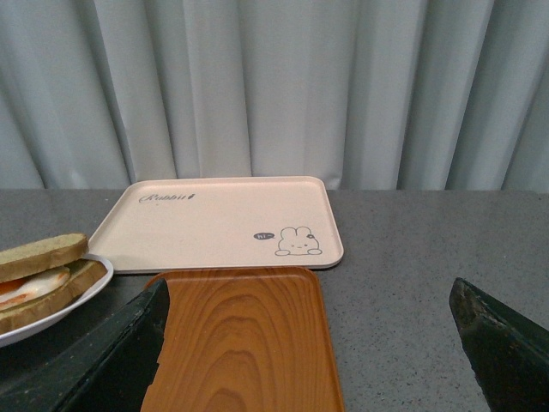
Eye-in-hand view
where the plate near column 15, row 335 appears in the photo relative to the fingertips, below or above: below
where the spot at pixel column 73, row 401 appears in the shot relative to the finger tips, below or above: below
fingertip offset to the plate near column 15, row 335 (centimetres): 24.1 to the left, 18.0 down, 13.0 forward
